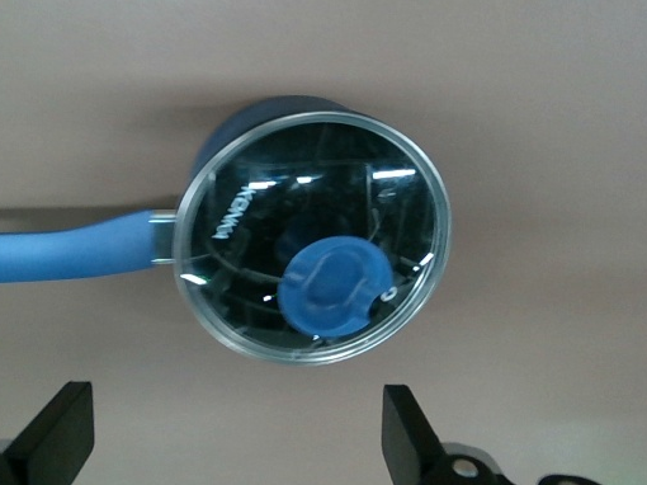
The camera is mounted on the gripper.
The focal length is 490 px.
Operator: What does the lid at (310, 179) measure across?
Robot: Something like 170 mm.
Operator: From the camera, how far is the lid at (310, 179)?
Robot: It's 284 mm away.
